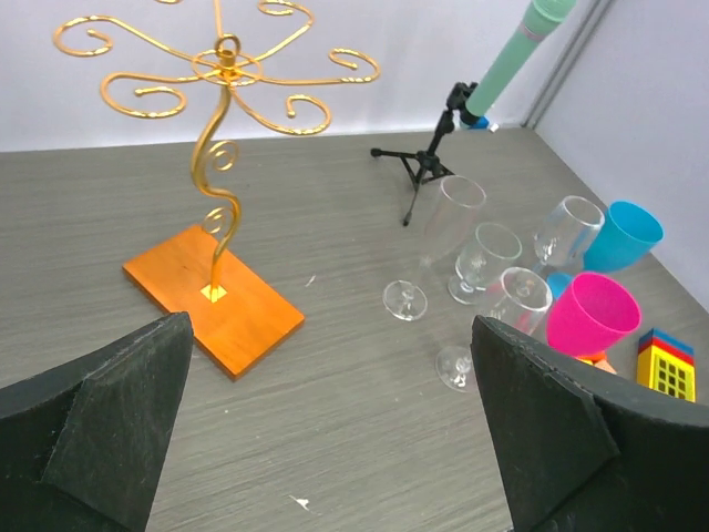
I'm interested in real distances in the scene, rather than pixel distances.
- the point at column 669, row 160–the point at column 512, row 368 distance: 981 millimeters
- the point at column 411, row 213–the point at column 149, row 274 distance: 421 millimeters
- the point at column 293, row 215–the point at column 516, row 316 distance: 388 millimeters
- distant one of the point at column 335, row 359, the point at column 669, row 160: the point at column 669, row 160
